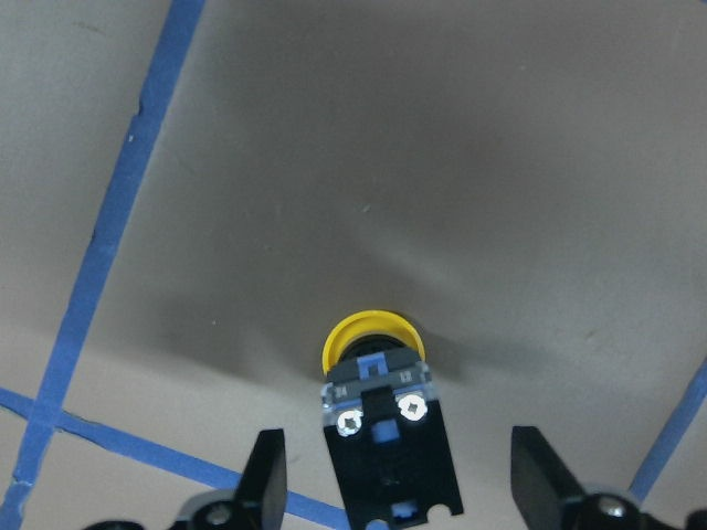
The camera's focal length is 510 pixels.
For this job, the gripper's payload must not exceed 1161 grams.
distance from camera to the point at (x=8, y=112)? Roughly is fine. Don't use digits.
One hundred seventy-five millimetres.
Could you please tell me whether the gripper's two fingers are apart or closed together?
The two gripper fingers are apart, with a wide gap between them.
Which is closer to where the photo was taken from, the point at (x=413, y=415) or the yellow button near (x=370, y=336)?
The point at (x=413, y=415).
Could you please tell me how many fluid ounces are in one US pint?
There are 16 US fluid ounces in one US pint.
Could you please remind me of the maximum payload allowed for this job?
The maximum payload for this job is 1161 grams.
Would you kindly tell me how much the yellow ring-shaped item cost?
I'm sorry, but the price of the yellow item can't be determined from a photo.
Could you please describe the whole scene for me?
The view looks down on a plain greyish surface marked with strips of blue tape. Near the lower middle, a black piece with two silver screws sits in front of a round yellow item with a dark centre. Dark gripper parts are visible along the bottom edge.
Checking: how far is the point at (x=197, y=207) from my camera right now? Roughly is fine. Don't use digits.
One hundred eighty-four millimetres.
